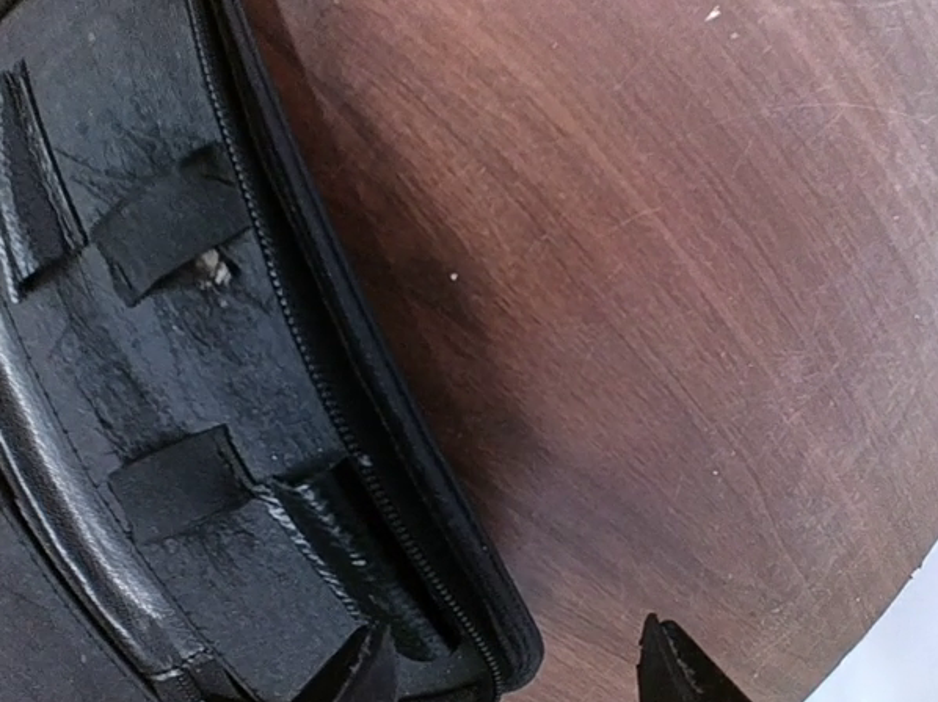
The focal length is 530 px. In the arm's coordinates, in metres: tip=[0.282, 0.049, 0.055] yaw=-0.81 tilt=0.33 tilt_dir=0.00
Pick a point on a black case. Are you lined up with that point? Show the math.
Black case: pixel (231, 494)
Where the gripper would land: (499, 602)
Gap right in the picture ≈ -0.057 m
Gap up in the picture ≈ 0.026 m
Picture right, in the arm's axes = (cos(yaw), sin(yaw)) = (cos(-0.81), sin(-0.81)) = (0.689, -0.724)
Picture up, in the arm's axes = (-sin(yaw), cos(yaw)) = (0.724, 0.689)
Move = gap right · picture right + gap up · picture up = -0.057 · (0.689, -0.724) + 0.026 · (0.724, 0.689) = (-0.020, 0.059) m
New position = tip + move = (0.282, 0.049) + (-0.020, 0.059) = (0.262, 0.108) m
Distance to move = √((-0.020)² + 0.059²) = 0.062 m
Lined up (within 0.02 m)? 0.062 ≥ 0.02, so no
